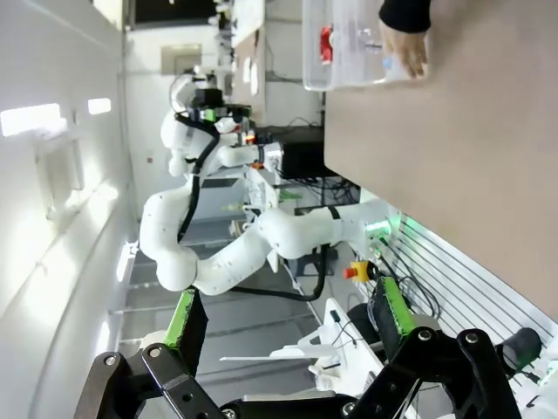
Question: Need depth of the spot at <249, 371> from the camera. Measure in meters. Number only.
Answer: 4.007

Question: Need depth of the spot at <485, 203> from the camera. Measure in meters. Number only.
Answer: 0.453

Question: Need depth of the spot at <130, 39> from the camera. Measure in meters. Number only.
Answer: 4.331

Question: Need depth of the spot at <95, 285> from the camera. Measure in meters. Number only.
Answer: 3.459

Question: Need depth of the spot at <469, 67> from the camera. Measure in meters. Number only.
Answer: 0.430

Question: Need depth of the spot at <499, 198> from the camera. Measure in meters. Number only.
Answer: 0.422

